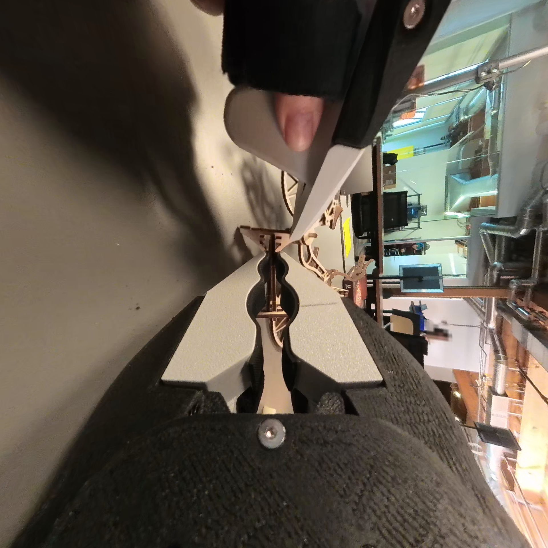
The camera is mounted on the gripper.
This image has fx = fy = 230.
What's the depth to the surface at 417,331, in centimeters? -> Approx. 237.1cm.
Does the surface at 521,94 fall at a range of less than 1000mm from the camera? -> No.
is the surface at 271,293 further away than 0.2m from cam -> No.
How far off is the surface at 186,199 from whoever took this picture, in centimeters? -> Approx. 11.1cm.
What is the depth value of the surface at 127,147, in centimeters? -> Approx. 8.6cm.
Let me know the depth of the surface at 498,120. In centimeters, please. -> Approx. 400.8cm.
